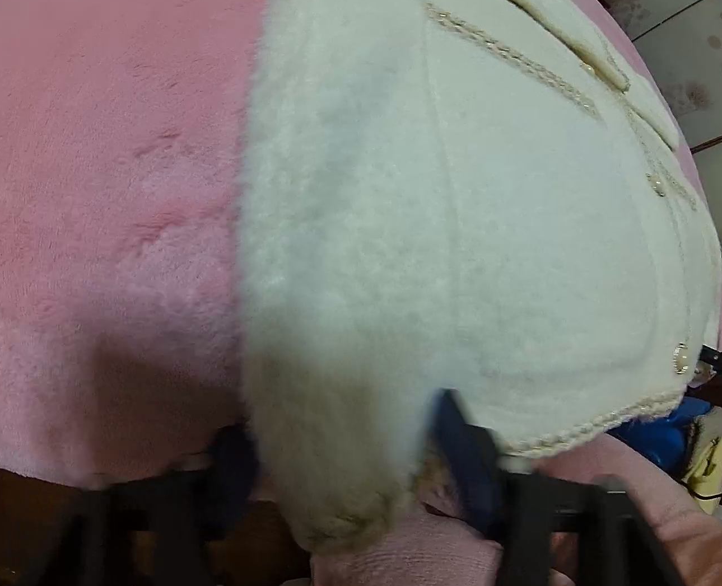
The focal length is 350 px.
### Quick one: depth of the spot at pixel (534, 375)? I need it in centimetres.
Approximately 13.4 cm

### how far is the spot at pixel (431, 334) from the spot at pixel (301, 301) in real life
I need it in centimetres.
Approximately 4.5 cm

### Determine the distance from the spot at pixel (534, 375) to the spot at pixel (369, 373). I need it in centimetres.
Approximately 7.8 cm

